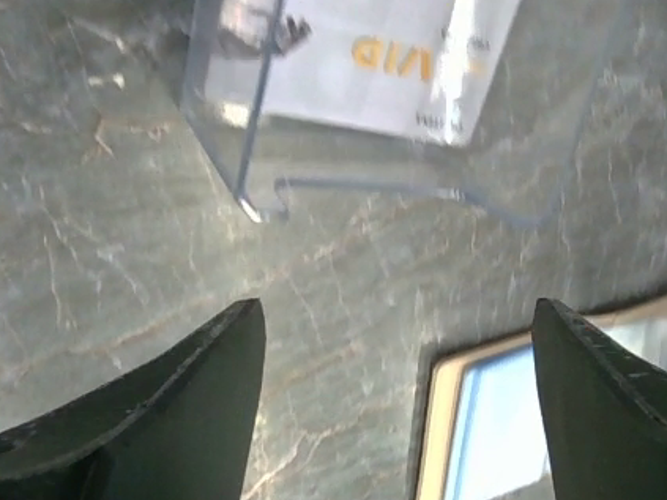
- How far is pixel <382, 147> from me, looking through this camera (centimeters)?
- 23.4 cm
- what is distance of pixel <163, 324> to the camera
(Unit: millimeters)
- 234 mm
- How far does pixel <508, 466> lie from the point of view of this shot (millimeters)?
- 340 mm
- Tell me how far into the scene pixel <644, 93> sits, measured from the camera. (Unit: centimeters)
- 27.2 cm
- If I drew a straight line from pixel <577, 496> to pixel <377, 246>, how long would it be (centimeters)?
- 15.2 cm
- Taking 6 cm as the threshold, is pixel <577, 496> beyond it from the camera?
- yep
